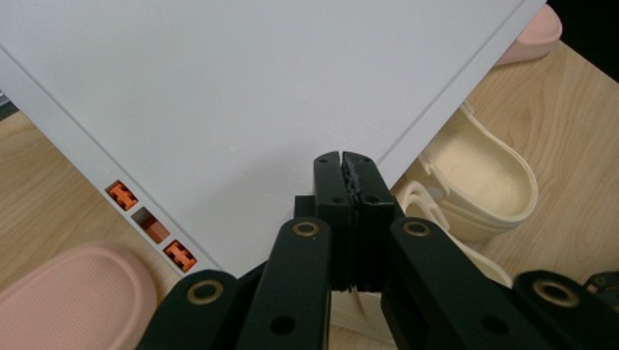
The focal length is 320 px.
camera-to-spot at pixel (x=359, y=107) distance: 0.134 meters
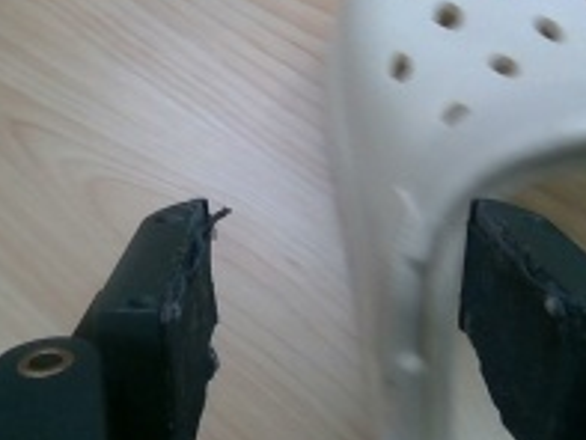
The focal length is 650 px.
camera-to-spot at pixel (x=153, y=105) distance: 0.252 meters
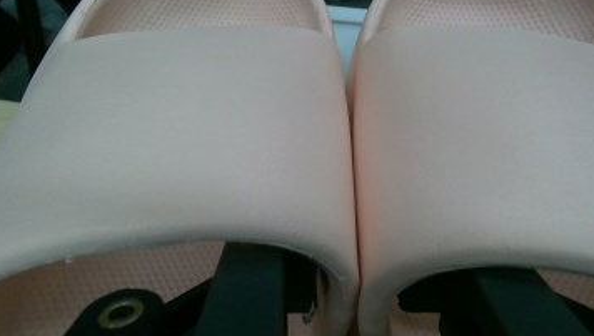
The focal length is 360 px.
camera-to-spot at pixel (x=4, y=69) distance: 1.034 meters
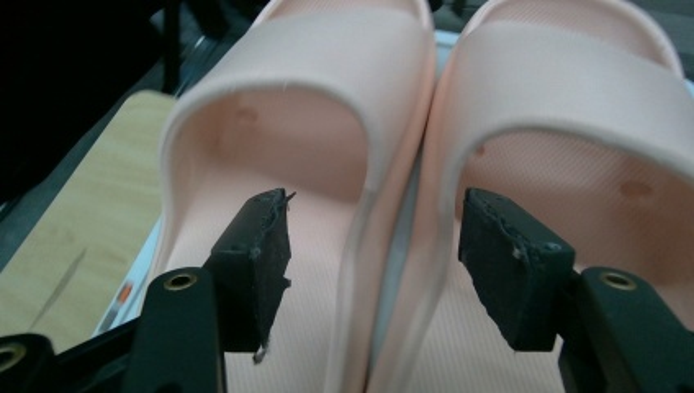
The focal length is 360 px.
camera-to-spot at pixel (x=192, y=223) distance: 0.178 meters
